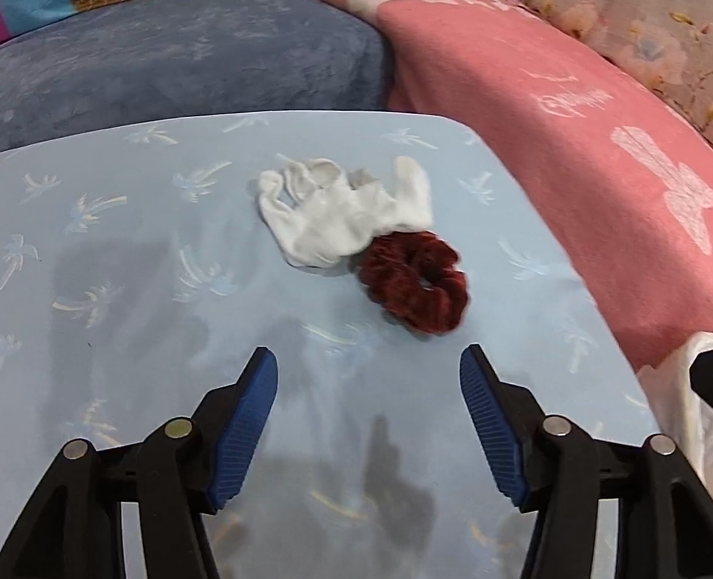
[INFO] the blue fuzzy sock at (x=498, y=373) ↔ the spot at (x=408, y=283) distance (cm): not in frame
[INFO] measured depth of the scrunchie (cm): 23.8
